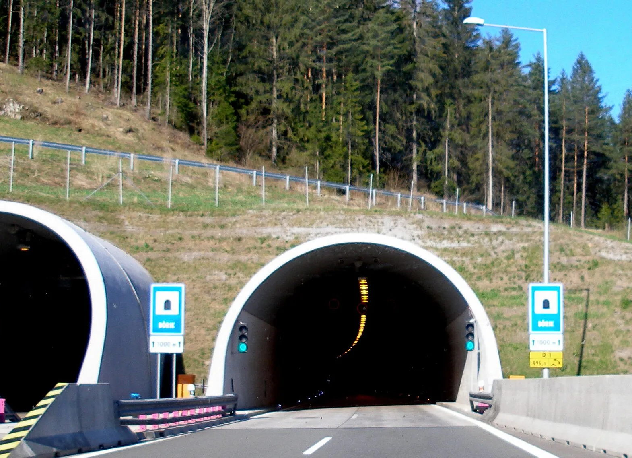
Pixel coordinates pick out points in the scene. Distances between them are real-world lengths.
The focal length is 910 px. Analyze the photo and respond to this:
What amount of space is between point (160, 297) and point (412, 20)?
207ft

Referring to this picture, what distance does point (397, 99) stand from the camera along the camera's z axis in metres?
77.5

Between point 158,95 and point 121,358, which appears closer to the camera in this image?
point 121,358

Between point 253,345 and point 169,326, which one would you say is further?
point 253,345

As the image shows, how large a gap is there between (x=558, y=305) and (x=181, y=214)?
2103 cm

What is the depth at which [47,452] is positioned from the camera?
12.7 m

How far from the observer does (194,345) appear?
104 feet

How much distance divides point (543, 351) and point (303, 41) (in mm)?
58393

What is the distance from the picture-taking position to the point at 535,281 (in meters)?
37.1

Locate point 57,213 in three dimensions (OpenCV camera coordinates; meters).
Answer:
(-10.60, -0.63, 37.02)

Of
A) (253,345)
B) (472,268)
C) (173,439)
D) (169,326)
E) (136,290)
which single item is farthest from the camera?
(472,268)

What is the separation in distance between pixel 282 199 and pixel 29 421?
1561 inches

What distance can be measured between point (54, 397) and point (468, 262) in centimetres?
2703

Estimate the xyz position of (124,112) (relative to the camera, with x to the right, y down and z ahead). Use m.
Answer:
(-15.14, -9.19, 71.28)

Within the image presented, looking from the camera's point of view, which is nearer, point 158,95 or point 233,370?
point 233,370

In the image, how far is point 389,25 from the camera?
7363 cm

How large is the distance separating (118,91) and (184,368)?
5074 centimetres

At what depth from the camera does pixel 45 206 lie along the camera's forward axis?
37305 mm

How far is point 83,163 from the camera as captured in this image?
47.8m

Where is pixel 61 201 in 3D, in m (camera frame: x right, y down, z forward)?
(-10.85, -1.16, 38.44)

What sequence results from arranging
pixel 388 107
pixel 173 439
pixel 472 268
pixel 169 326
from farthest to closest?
1. pixel 388 107
2. pixel 472 268
3. pixel 169 326
4. pixel 173 439

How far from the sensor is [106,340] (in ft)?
66.3

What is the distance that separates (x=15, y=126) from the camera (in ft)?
199
